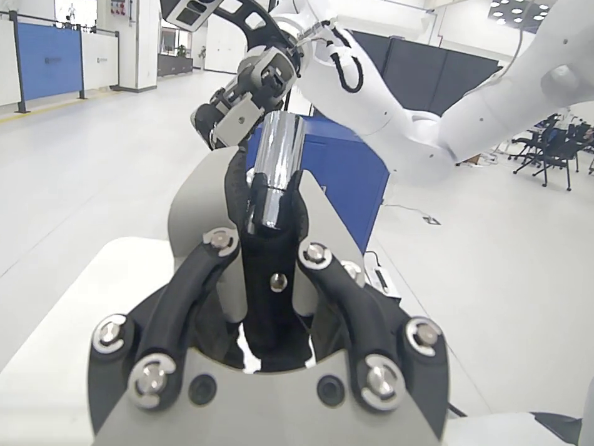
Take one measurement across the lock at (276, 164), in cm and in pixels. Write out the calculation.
Physical size ~ 4.6 cm
Edge pixels: (263, 223), (289, 113)
Size in the image = sqrt((289 - 263)**2 + (223 - 113)**2) = 113 px
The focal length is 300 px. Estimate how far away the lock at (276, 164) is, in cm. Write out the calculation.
Distance from the camera = focal length * physical size / size in the image = 300 * 4.6 / 113 = 12.2 cm
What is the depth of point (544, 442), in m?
0.588
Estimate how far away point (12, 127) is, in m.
3.112
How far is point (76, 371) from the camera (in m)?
0.390
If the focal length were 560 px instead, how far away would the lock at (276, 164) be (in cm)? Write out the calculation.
Distance from the camera = focal length * physical size / size in the image = 560 * 4.6 / 113 = 22.8 cm
